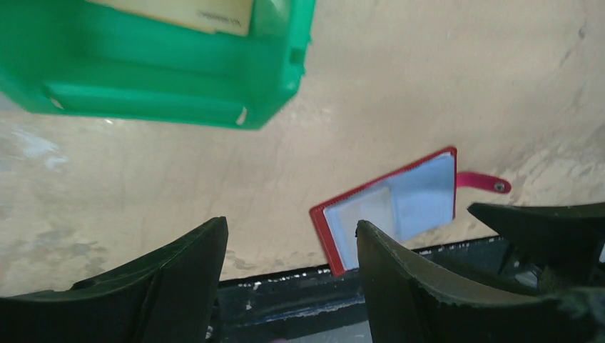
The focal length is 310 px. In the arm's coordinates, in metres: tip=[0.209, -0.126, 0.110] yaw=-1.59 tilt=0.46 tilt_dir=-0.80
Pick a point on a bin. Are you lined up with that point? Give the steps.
Bin: at (164, 79)
Spot straight below the gripper: (251, 140)
Gap right in the picture ≈ -0.049 m
Gap up in the picture ≈ 0.055 m
Picture right, in the arm's axes = (cos(yaw), sin(yaw)) = (cos(-1.59), sin(-1.59)) = (-0.019, -1.000)
Picture up, in the arm's axes = (-sin(yaw), cos(yaw)) = (1.000, -0.019)
Move = gap right × picture right + gap up × picture up = -0.049 × (-0.019, -1.000) + 0.055 × (1.000, -0.019) = (0.056, 0.048) m
New position = tip + move = (0.209, -0.126) + (0.056, 0.048) = (0.265, -0.078) m
Distance to move = √(0.056² + 0.048²) = 0.074 m
Lined up (within 0.02 m)? 0.074 ≥ 0.02, so no
